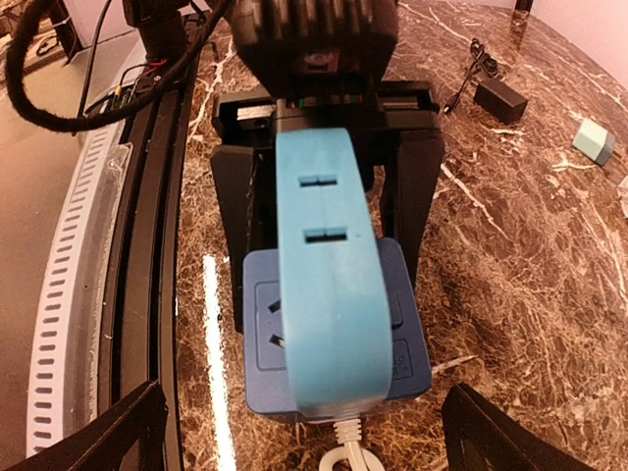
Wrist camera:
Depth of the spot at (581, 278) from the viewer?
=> 19.7 cm
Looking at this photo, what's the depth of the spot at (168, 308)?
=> 20.9 cm
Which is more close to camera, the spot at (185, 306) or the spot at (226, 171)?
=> the spot at (226, 171)
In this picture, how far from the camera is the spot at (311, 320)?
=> 5.2 cm
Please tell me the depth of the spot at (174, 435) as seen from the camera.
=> 16.3 cm
